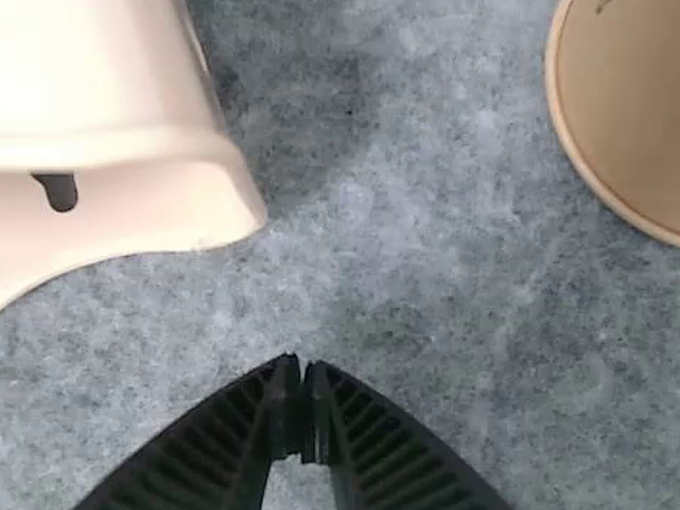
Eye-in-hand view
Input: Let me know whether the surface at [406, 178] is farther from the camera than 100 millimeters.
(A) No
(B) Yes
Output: (B) Yes
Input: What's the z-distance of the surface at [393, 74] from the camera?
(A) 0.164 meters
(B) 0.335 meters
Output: (A) 0.164 meters
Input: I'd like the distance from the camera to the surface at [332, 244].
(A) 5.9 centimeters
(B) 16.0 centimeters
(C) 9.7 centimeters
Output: (B) 16.0 centimeters
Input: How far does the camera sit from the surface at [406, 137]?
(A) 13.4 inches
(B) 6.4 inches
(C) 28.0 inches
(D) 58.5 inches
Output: (B) 6.4 inches
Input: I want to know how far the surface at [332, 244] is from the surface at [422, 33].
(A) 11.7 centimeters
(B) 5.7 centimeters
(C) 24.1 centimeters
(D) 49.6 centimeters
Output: (B) 5.7 centimeters
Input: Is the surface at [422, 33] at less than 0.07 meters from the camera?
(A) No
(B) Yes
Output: (A) No
